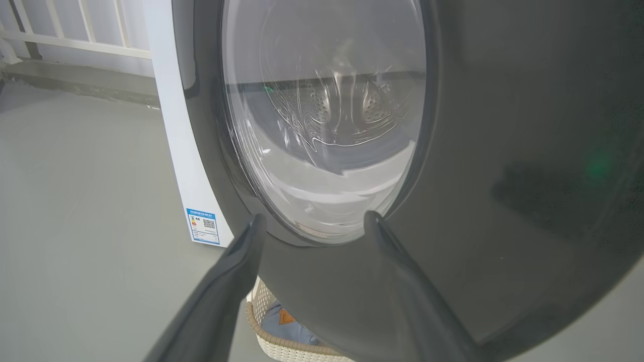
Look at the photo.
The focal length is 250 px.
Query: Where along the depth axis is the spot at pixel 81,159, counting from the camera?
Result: 81.6 cm.
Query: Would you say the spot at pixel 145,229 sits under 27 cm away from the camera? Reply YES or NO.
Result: NO.
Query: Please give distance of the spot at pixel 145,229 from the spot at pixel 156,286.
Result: They're about 18.2 cm apart.
